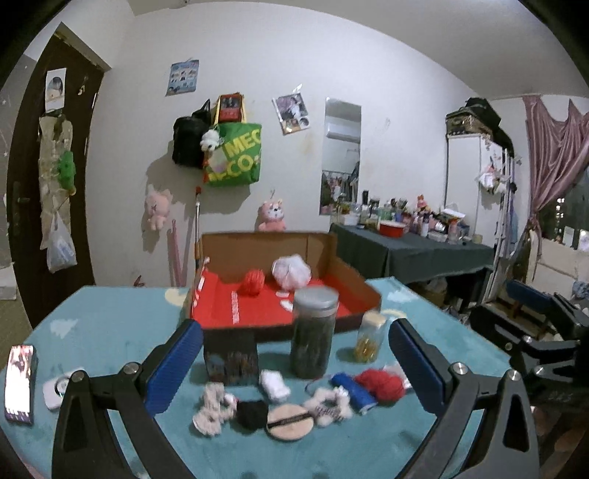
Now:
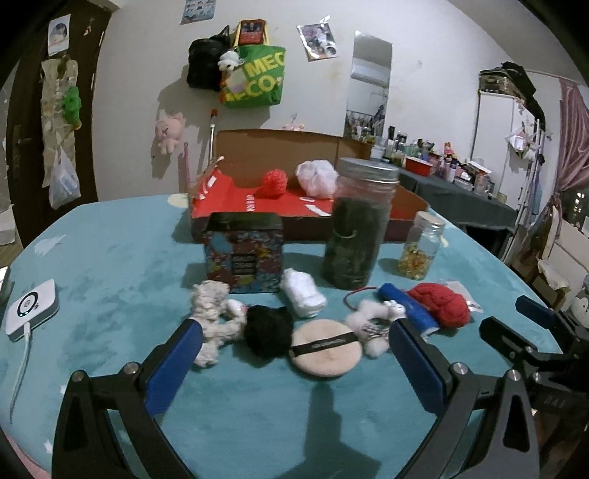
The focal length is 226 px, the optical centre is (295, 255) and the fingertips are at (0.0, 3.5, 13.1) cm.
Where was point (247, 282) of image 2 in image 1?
[236, 380]
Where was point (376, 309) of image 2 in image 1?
[326, 394]
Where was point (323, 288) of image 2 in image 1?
[290, 380]
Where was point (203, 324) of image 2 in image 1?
[211, 412]
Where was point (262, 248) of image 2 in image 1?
[244, 361]
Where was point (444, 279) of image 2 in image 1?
[388, 362]
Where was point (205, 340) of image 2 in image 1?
[213, 420]
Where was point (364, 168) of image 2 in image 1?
[311, 302]
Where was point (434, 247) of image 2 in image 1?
[381, 337]
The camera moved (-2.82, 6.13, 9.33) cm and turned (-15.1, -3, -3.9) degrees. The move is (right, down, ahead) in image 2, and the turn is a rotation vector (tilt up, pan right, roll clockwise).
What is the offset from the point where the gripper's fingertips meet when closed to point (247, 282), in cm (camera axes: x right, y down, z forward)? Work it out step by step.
In image 1: (236, 380)
Lens distortion: too large to triangulate
Depth ≈ 20.3 cm
Right of the camera = (x - centre x) · depth / focal length = (247 - 295) · 20.3 / 226 = -4.3 cm
Down from the camera = (y - centre y) · depth / focal length = (282 - 255) · 20.3 / 226 = 2.4 cm
From the fingertips = (right, down, depth) - fingertips = (-4.3, 2.4, 20.3) - (0.0, 3.5, 13.1) = (-4.3, -1.1, 7.2) cm
Between the fingers? no
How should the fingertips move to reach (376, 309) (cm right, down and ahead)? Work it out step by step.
In image 1: (326, 394)
Lens distortion: significant, but it mostly cancels in the depth
Without the rotation = (326, 394) rotated by (15.1, 3, 3.9) degrees = (327, 324)
Disparity in x = 327 - 376 = -49 px
Pixels from centre = 327 - 295 = 32 px
Depth = (focal length · move right - pixels from centre · move ahead) / disparity = (226 · (-2.82) - 32 · 9.33) / (-49) = (-637.32 - 298.56) / (-49) = -935.88 / (-49) = 19.1 cm
Right of the camera ≈ 7.3 cm
Down from the camera ≈ 4.8 cm
From the fingertips = (right, down, depth) - fingertips = (7.3, 4.8, 19.1) - (0.0, 3.5, 13.1) = (7.3, 1.3, 6.0) cm
Between the fingers? no
